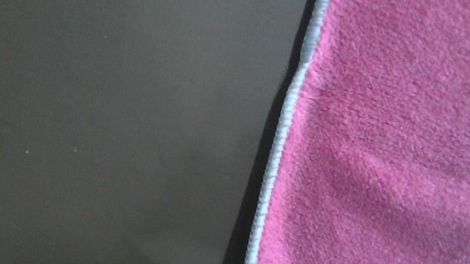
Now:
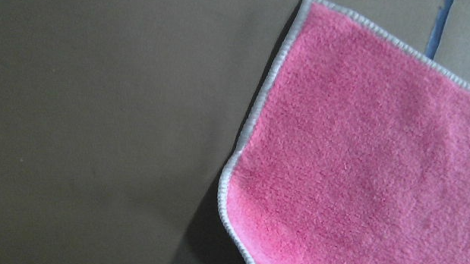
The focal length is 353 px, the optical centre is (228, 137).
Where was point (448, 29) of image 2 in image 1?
out of view
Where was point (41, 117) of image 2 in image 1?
[94, 96]
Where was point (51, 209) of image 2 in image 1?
[114, 209]
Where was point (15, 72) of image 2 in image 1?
[59, 42]
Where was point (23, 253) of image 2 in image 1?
[86, 262]
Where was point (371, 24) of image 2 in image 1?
out of view
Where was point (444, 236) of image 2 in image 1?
out of view
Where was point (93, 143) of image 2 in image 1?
[159, 124]
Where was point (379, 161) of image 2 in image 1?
out of view
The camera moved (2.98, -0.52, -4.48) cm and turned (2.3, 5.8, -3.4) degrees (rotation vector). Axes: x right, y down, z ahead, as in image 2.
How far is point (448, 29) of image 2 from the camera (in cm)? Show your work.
In image 1: out of view, so can't triangulate
Depth ≈ 24.8 cm
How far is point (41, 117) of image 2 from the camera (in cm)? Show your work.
In image 1: (94, 96)
Lens distortion: small
Corrected for the turn = (94, 96) rotated by (-2.3, -5.8, 3.4) degrees = (54, 100)
Shift in y = 100 − 117 = -17 px
Pixels from centre = 100 − 137 = -37 px
Depth = (focal length × move down − pixels from centre × move ahead) / shift = (353 × (-0.52) − (-37) × (-4.48)) / (-17) = (-183.56 − 165.76) / (-17) = -349.32 / (-17) = 20.5 cm
